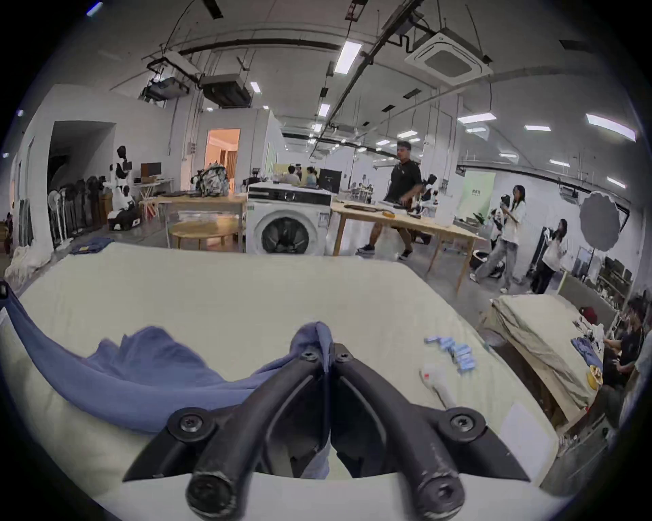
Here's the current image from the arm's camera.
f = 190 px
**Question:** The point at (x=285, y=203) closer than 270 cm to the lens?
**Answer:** Yes.

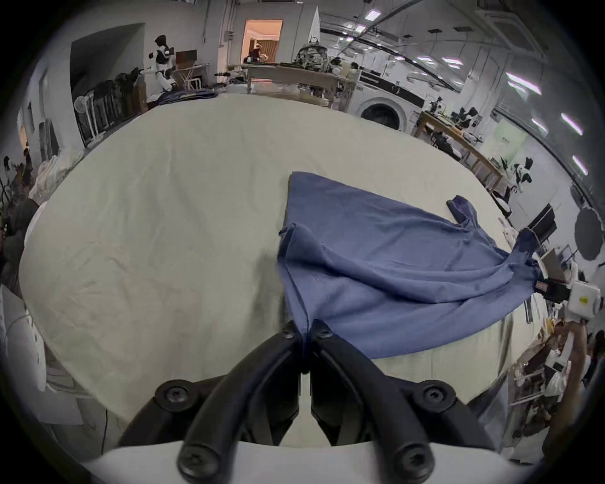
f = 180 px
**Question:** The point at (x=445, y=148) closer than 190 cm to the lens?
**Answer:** No.

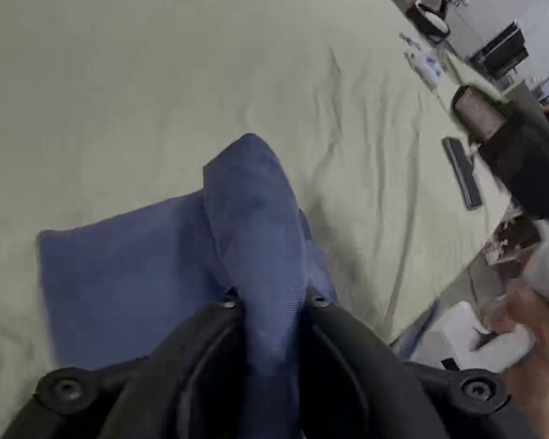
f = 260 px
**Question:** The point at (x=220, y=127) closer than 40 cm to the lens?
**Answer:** Yes.

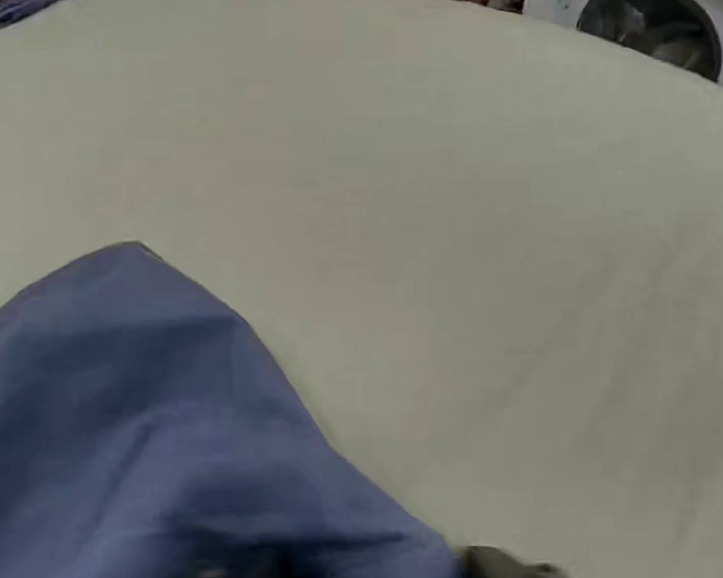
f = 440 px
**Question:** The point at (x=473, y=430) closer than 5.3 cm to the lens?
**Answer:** No.

